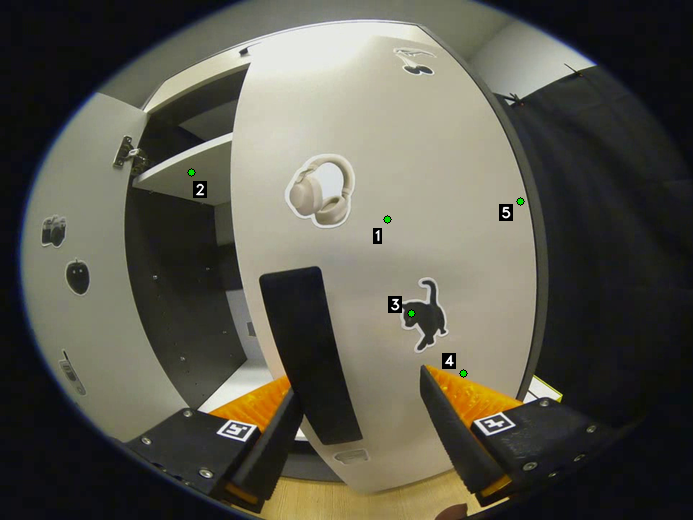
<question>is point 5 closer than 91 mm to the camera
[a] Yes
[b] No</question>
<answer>[b]</answer>
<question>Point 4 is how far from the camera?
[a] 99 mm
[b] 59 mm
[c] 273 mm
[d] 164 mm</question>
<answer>[d]</answer>
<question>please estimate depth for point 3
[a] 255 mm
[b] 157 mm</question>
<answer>[b]</answer>
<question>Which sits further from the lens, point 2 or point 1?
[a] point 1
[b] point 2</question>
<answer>[b]</answer>
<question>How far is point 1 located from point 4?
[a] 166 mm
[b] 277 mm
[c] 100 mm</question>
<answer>[a]</answer>
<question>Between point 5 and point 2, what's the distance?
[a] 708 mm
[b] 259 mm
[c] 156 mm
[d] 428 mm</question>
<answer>[d]</answer>
